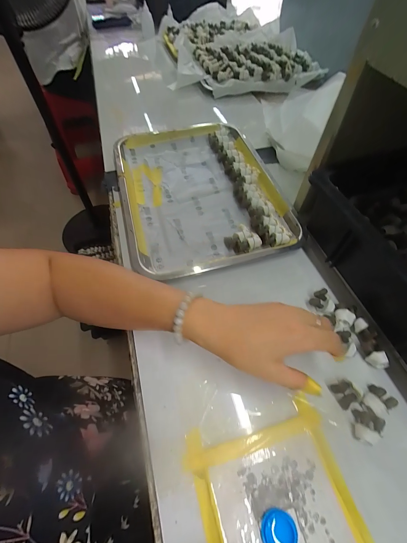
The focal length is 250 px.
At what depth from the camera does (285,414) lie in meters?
0.264

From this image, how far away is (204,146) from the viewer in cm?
52.2

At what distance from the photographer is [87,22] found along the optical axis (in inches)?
48.81

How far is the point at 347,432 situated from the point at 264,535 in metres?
0.120

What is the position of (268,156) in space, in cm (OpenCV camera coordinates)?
(13.3, -23.8, 51.6)

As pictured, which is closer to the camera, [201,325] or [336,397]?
[201,325]

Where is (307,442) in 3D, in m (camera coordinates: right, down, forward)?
(0.103, 0.170, 0.249)

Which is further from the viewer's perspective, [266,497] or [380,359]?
[380,359]

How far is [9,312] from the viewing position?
0.230 metres

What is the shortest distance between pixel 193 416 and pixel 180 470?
46 mm

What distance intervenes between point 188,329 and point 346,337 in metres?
0.192

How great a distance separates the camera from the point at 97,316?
276mm

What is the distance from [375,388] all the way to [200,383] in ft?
0.619

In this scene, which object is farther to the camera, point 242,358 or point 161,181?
point 161,181

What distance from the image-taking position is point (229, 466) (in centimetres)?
23.6

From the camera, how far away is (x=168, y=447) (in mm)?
246

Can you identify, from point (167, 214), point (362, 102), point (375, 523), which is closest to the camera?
point (375, 523)

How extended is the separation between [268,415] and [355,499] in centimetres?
9.6

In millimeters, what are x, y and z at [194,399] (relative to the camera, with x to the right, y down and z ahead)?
(-10, 139, 272)

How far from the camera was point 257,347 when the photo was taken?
8.32 inches

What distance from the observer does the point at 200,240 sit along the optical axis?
38.6cm

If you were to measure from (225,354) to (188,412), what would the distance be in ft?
0.319

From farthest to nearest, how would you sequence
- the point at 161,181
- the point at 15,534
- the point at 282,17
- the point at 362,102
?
the point at 282,17 → the point at 161,181 → the point at 362,102 → the point at 15,534
